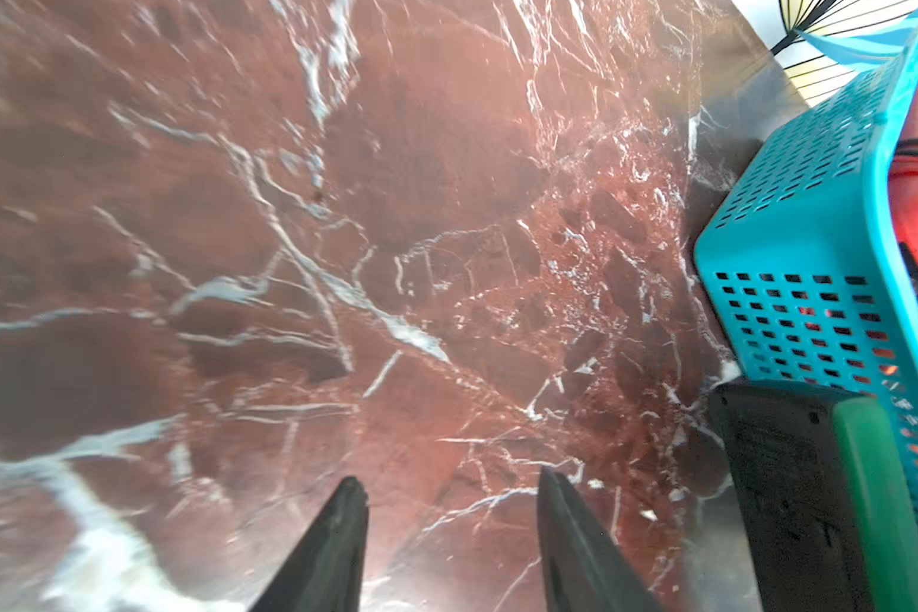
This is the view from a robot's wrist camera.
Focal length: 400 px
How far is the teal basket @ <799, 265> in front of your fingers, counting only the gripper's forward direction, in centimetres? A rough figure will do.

13 cm

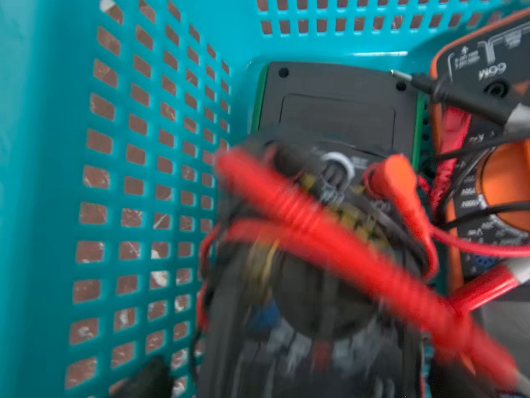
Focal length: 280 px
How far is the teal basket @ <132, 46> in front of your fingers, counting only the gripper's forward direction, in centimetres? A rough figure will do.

5 cm

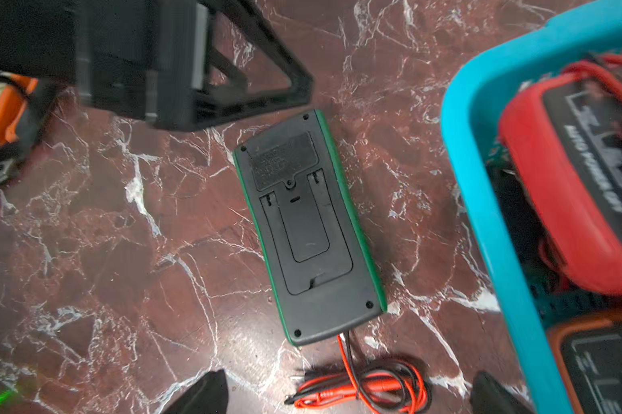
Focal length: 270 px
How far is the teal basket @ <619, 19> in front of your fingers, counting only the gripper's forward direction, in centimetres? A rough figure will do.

9 cm

